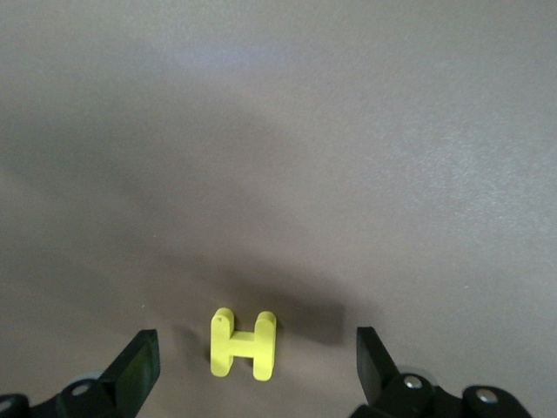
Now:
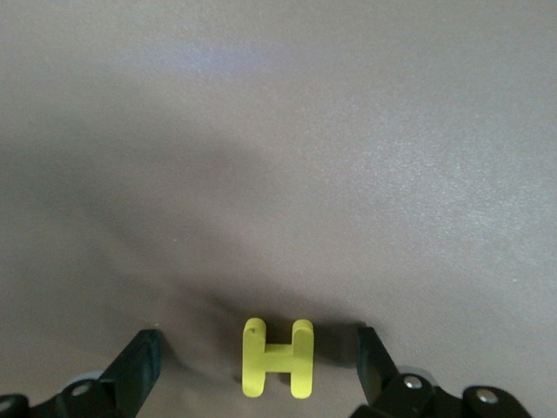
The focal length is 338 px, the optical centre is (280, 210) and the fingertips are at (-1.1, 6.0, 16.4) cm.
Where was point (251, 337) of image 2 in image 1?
[218, 325]
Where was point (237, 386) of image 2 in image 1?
[206, 364]
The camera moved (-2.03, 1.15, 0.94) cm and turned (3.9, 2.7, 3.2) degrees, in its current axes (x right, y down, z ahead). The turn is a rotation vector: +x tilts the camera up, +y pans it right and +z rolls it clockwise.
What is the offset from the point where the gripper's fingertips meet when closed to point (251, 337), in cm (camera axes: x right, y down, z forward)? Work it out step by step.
Match in image 1: (218, 325)
Lens distortion: small
Corrected for the turn = (218, 325) rotated by (-3.9, -2.7, -3.2) degrees = (207, 356)
Disparity in x = 207 − 251 = -44 px
Pixels from centre = 207 − 280 = -73 px
Depth = (focal length × move right − pixels from centre × move ahead) ÷ disparity = (338 × (-2.03) − (-73) × 0.94) ÷ (-44) = (-686.14 − (-68.62)) ÷ (-44) = -617.52 ÷ (-44) = 14.0 cm
Right of the camera = (x − centre x) × depth ÷ focal length = (251 − 280) × 14.0 ÷ 338 = -1.2 cm
Down from the camera = (y − centre y) × depth ÷ focal length = (337 − 210) × 14.0 ÷ 338 = 5.3 cm
Offset = (right, down, depth) − fingertips = (-1.2, 5.3, 14.0) − (-1.1, 6.0, 16.4) = (-0.1, -0.7, -2.4) cm
Between the fingers? yes
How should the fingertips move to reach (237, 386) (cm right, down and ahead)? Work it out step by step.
Match in image 1: (206, 364)
Lens distortion: small
Corrected for the turn = (206, 364) rotated by (-3.9, -2.7, -3.2) degrees = (196, 399)
Disparity in x = 196 − 237 = -41 px
Pixels from centre = 196 − 280 = -84 px
Depth = (focal length × move right − pixels from centre × move ahead) ÷ disparity = (338 × (-2.03) − (-84) × 0.94) ÷ (-41) = (-686.14 − (-78.96)) ÷ (-41) = -607.18 ÷ (-41) = 14.8 cm
Right of the camera = (x − centre x) × depth ÷ focal length = (237 − 280) × 14.8 ÷ 338 = -1.9 cm
Down from the camera = (y − centre y) × depth ÷ focal length = (386 − 210) × 14.8 ÷ 338 = 7.7 cm
Offset = (right, down, depth) − fingertips = (-1.9, 7.7, 14.8) − (-1.1, 6.0, 16.4) = (-0.8, 1.7, -1.6) cm
Between the fingers? maybe
